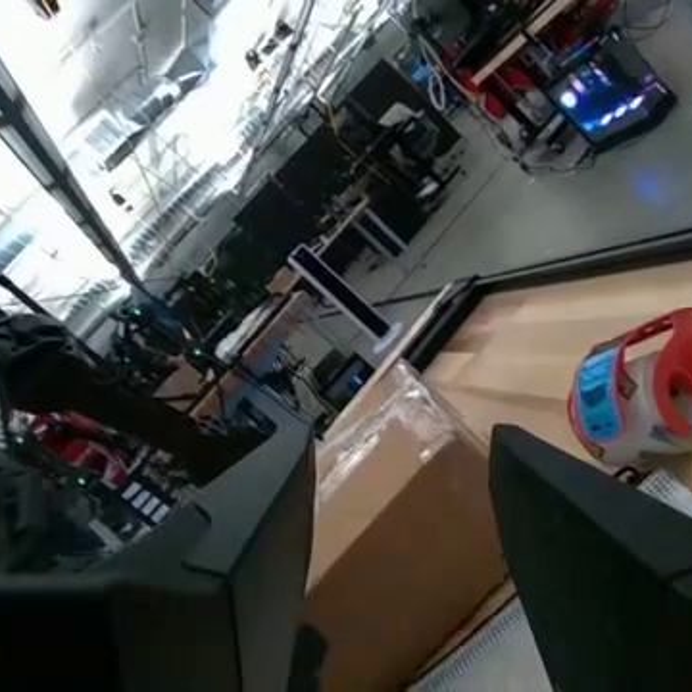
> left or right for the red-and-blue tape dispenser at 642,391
right
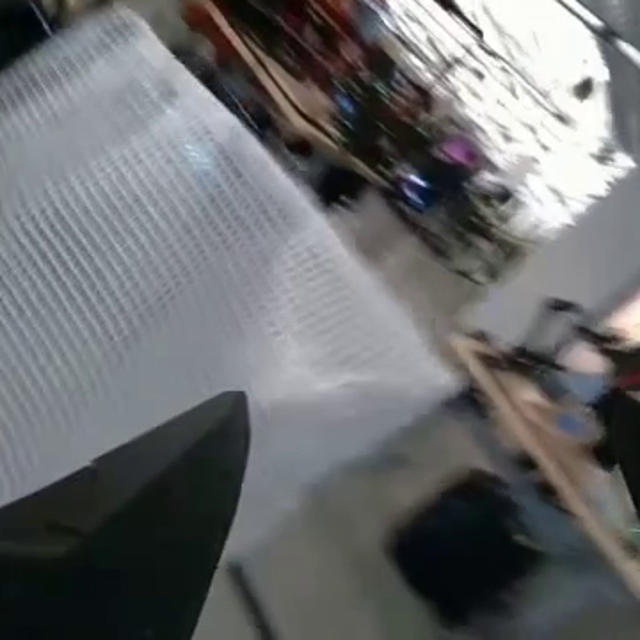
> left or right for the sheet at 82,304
left
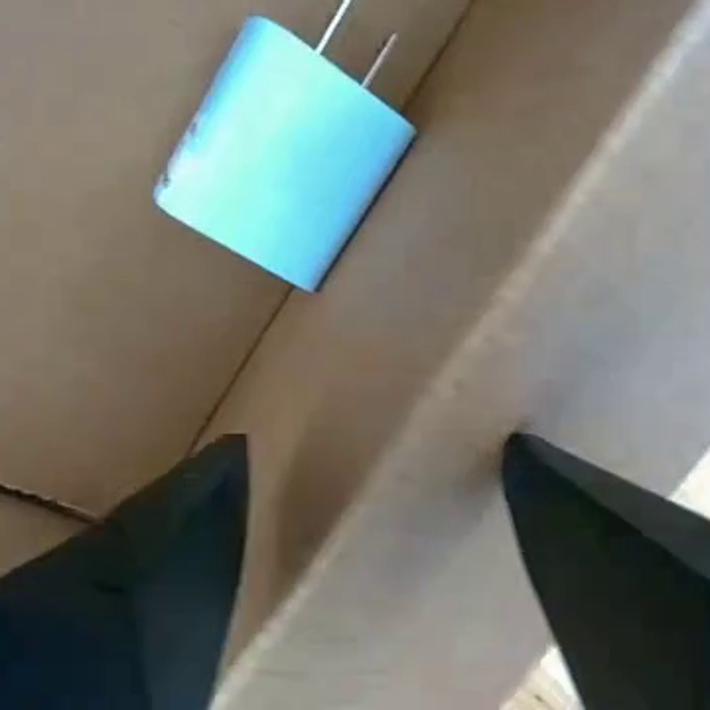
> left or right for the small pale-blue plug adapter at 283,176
left
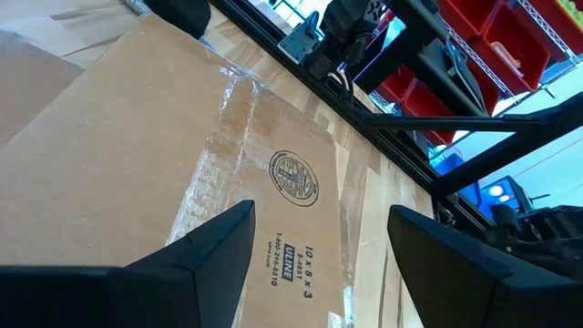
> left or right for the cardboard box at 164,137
left
